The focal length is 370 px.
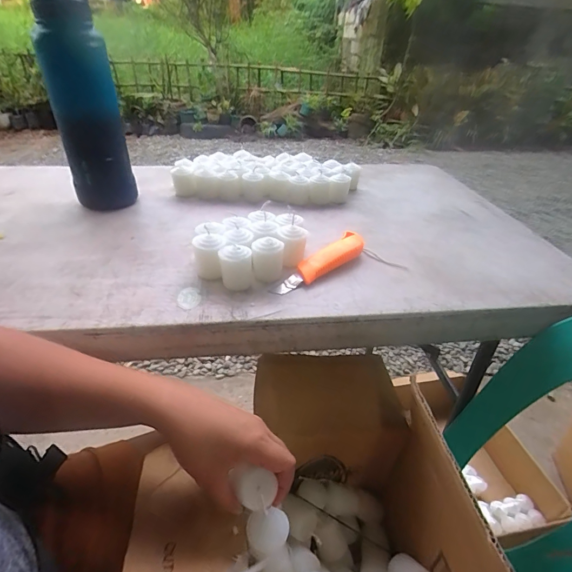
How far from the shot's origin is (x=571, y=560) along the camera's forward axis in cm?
41.3

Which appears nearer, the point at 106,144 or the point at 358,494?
the point at 358,494

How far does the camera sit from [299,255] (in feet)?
1.541

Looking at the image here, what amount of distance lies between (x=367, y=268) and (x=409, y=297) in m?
0.078

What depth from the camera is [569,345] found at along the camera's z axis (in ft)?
1.370

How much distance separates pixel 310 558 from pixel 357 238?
0.391 meters

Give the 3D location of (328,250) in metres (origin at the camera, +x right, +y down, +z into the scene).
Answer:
(0.056, -0.046, 0.483)

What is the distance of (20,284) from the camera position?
427 mm

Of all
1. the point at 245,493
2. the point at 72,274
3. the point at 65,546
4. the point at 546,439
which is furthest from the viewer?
the point at 546,439

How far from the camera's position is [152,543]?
31.2cm

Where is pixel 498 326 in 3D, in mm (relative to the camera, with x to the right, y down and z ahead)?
(252, 49, 430)

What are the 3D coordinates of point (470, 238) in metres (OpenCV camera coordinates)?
(0.290, -0.074, 0.575)

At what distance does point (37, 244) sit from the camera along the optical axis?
500mm

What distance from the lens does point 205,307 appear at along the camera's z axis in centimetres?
40.9

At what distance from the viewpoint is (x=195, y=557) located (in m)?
0.311

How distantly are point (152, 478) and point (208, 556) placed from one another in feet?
0.295

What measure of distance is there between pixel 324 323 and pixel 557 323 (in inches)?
11.18

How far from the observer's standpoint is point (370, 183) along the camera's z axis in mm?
783

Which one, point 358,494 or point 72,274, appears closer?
point 72,274

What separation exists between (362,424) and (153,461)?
9.15 inches

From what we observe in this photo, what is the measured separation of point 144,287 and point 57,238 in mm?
187

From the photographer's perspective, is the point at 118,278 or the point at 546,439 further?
the point at 546,439

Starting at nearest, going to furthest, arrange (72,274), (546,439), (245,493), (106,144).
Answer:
(245,493)
(72,274)
(106,144)
(546,439)
